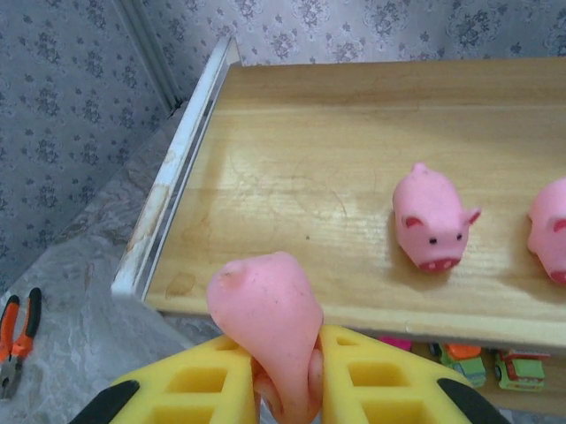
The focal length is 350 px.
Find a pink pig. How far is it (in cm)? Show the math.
Position in the image: (265, 328)
Edge pixels: (236, 259), (321, 401)
Size in the image = sqrt((321 - 236)**2 + (401 - 259)**2) = 165 px
Actual size ~ 3.7 cm
Distance from the camera = focal length * actual size / size in the image = 350 * 3.7 / 165 = 7.8 cm
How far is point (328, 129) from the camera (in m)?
0.22
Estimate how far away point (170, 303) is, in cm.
16.5
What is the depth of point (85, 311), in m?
0.53
